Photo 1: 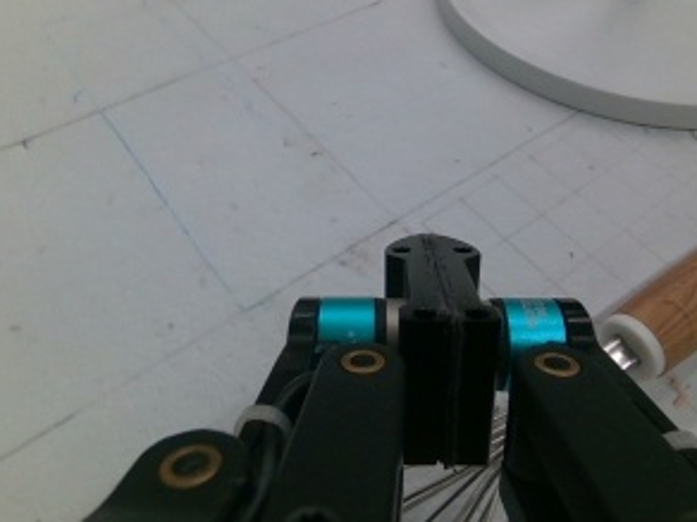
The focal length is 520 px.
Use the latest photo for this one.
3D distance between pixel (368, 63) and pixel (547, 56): 83 mm
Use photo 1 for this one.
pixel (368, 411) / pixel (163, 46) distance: 251 mm
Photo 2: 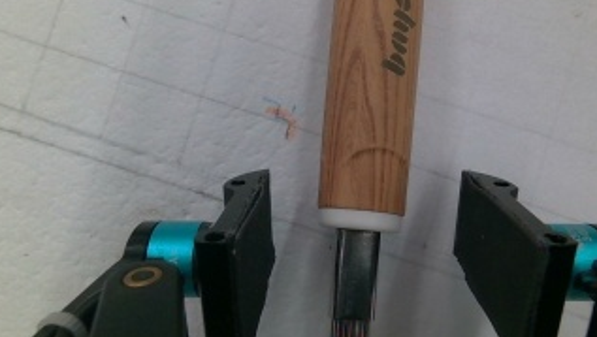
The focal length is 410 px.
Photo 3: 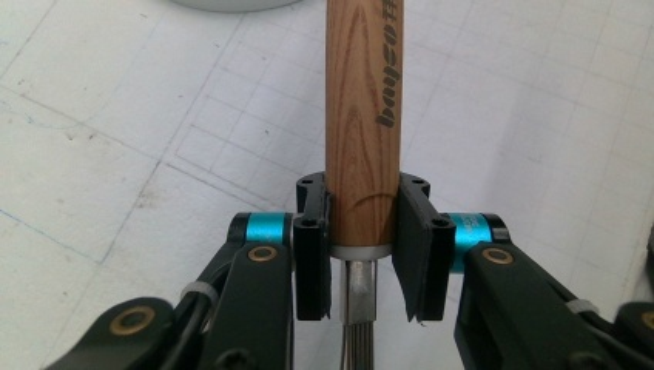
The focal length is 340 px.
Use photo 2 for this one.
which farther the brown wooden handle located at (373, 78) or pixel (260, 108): Pixel (260, 108)
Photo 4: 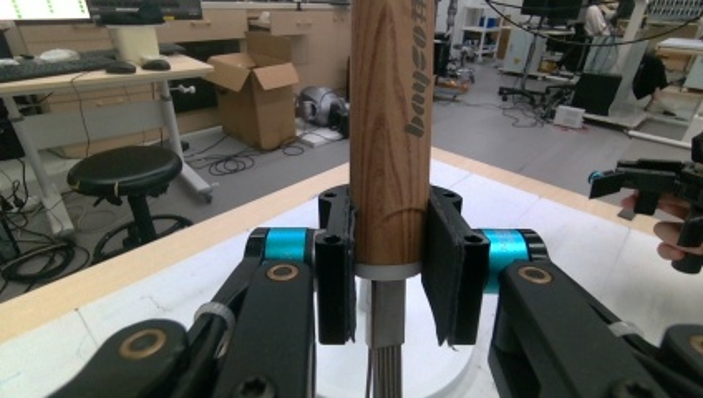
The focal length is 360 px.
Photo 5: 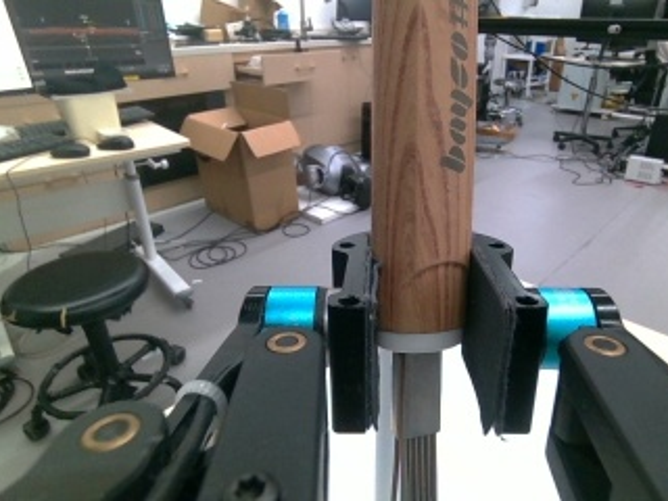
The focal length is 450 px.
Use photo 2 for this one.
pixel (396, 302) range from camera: 108 mm
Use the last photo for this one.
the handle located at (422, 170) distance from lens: 87 mm
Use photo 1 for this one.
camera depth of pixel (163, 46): 259 mm
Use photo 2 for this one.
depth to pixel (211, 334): 72 mm
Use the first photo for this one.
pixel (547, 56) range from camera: 231 mm
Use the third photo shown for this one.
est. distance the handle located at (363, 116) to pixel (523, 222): 126 mm
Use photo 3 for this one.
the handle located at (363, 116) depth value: 87 mm
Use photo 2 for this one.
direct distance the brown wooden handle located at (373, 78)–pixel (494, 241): 42 mm
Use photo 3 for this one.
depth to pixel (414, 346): 159 mm
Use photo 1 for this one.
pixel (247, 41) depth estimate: 261 mm
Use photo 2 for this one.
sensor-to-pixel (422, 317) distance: 107 mm
